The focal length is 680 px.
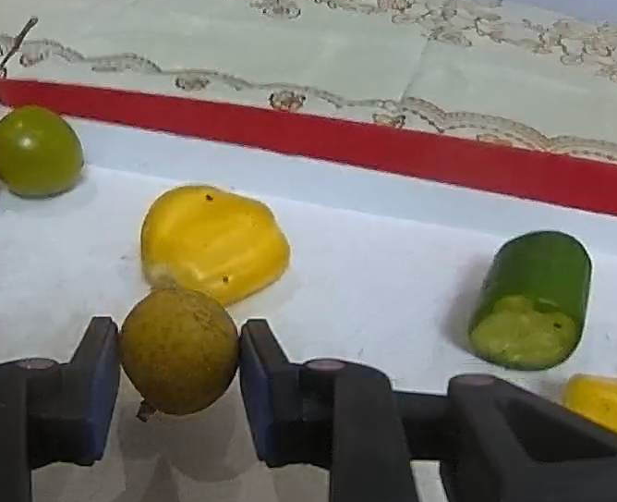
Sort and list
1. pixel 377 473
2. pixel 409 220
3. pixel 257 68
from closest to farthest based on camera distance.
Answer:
1. pixel 377 473
2. pixel 409 220
3. pixel 257 68

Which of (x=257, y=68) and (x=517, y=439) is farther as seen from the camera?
(x=257, y=68)

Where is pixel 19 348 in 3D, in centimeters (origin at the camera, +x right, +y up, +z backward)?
(-8.4, -3.0, -19.0)

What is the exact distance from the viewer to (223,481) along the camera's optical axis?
0.164 metres

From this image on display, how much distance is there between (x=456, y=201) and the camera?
249 mm

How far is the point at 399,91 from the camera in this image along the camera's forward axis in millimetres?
359

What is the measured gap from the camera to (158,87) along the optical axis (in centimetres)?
34.1

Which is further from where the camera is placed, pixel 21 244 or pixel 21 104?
pixel 21 104

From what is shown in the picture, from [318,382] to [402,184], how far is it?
15.9cm

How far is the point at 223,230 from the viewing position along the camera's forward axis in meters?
0.207

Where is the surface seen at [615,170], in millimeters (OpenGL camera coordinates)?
(114, 26, -234)

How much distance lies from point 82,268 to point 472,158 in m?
0.141

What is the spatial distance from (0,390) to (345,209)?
0.186m

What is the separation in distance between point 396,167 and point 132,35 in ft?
0.775

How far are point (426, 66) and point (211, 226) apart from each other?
0.750ft

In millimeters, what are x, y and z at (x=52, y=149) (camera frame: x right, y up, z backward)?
(-94, 37, -240)

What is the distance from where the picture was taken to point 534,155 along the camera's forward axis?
0.238 meters

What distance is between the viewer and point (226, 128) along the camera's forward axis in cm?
25.7

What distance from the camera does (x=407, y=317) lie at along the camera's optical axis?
8.50 inches

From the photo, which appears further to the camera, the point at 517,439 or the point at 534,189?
the point at 534,189

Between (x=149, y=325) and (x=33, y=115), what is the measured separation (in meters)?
0.143

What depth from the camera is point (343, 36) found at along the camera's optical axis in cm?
42.2

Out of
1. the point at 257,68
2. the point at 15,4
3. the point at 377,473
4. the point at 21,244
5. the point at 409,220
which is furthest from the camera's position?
the point at 15,4
